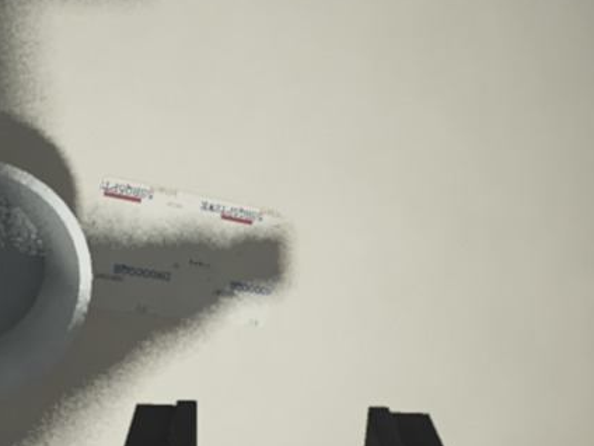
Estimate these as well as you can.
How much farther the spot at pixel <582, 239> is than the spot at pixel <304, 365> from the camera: 0.104 m.
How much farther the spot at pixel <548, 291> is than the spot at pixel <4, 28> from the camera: 0.154 m.
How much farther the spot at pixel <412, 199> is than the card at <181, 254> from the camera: 0.067 m.
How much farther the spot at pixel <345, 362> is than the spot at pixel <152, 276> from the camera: 0.050 m.
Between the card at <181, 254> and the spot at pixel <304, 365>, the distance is 0.083 m.
